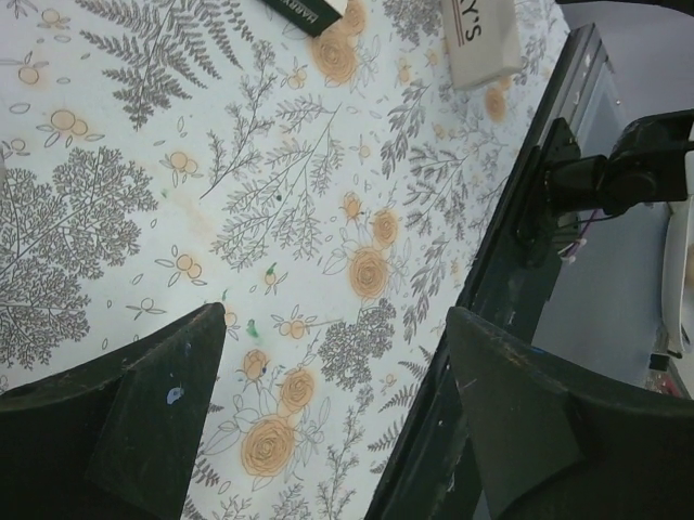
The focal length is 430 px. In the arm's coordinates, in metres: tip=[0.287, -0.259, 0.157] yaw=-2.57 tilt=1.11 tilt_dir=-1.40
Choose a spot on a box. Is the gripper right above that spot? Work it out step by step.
Box: pixel (480, 27)
Going straight down, the gripper lands at: (197, 308)
Gap right in the picture ≈ 0.228 m
Gap up in the picture ≈ 0.251 m
Picture right, in the arm's axes = (cos(yaw), sin(yaw)) = (cos(-2.57), sin(-2.57)) = (-0.841, -0.541)
Picture up, in the arm's axes = (-sin(yaw), cos(yaw)) = (0.541, -0.841)
Move = gap right * picture right + gap up * picture up = 0.228 * (-0.841, -0.541) + 0.251 * (0.541, -0.841) = (-0.056, -0.334) m
New position = tip + move = (0.287, -0.259) + (-0.056, -0.334) = (0.231, -0.593) m
Distance to move = sqrt((-0.056)^2 + (-0.334)^2) = 0.339 m
Lined up (within 0.02 m)? 0.339 >= 0.02, so no
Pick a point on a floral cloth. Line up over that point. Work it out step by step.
Floral cloth: pixel (201, 152)
Going straight down, the gripper lands at: (197, 308)
Gap right in the picture ≈ -0.003 m
Gap up in the picture ≈ 0.096 m
Picture right, in the arm's axes = (cos(yaw), sin(yaw)) = (cos(-2.57), sin(-2.57)) = (-0.841, -0.541)
Picture up, in the arm's axes = (-sin(yaw), cos(yaw)) = (0.541, -0.841)
Move = gap right * picture right + gap up * picture up = -0.003 * (-0.841, -0.541) + 0.096 * (0.541, -0.841) = (0.054, -0.079) m
New position = tip + move = (0.287, -0.259) + (0.054, -0.079) = (0.341, -0.338) m
Distance to move = sqrt(0.054^2 + (-0.079)^2) = 0.096 m
Lined up before moving (within 0.02 m)? 0.096 >= 0.02, so no
